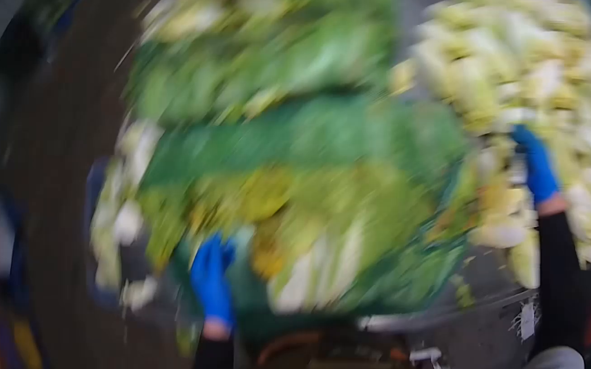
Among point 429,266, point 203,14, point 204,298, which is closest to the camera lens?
point 204,298

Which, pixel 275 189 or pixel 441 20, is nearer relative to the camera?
pixel 275 189

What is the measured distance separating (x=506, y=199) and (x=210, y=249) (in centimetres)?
65.2

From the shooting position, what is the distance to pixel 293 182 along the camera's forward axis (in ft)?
1.714

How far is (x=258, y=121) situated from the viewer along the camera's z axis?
1.829 feet

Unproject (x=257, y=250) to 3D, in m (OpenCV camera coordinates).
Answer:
(-0.081, 0.137, 0.563)

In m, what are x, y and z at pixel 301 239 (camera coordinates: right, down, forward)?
(0.009, 0.110, 0.548)

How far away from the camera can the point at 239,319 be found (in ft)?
1.920

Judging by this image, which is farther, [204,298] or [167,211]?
[167,211]

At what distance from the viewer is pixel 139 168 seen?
2.228 ft

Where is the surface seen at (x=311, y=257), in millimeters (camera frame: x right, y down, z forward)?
(28, 147, 542)

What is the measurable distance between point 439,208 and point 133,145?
0.779 meters

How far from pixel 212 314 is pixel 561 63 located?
0.995m

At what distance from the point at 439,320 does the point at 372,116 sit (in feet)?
1.778

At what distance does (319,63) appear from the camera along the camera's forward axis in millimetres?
546

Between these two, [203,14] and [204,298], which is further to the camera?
[203,14]

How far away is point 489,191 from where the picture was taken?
0.555 metres

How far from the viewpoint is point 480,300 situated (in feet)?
1.928

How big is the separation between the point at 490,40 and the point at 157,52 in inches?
37.00

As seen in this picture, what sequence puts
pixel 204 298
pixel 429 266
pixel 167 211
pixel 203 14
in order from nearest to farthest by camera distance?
pixel 204 298
pixel 429 266
pixel 167 211
pixel 203 14

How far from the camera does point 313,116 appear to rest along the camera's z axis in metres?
0.543

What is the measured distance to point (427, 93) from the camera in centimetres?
62.6

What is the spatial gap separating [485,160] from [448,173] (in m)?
0.207
